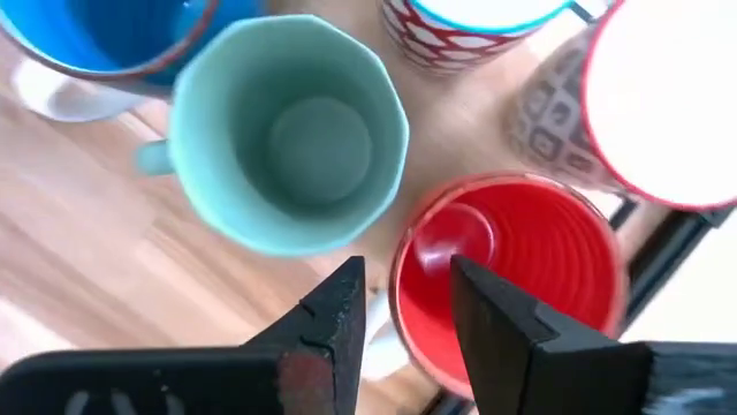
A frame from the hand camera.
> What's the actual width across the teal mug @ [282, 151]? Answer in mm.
87 mm
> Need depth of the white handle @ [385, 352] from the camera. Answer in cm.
29.2 cm
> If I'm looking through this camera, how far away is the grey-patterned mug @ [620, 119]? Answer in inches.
5.2 in
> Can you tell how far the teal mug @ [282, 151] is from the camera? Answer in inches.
9.2 in
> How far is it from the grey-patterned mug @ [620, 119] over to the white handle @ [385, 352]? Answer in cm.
23.0 cm
